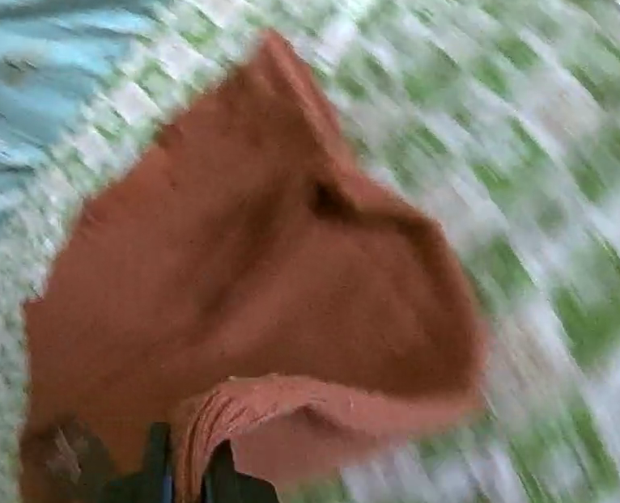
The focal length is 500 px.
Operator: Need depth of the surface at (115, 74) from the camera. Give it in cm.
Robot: 52.5
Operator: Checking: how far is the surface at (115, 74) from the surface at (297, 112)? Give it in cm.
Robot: 29.6
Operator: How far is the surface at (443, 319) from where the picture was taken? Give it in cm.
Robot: 22.3
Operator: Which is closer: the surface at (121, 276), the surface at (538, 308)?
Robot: surface at (538, 308)
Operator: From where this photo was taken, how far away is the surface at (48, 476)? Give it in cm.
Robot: 39.5
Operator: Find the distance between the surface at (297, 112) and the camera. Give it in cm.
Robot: 35.1
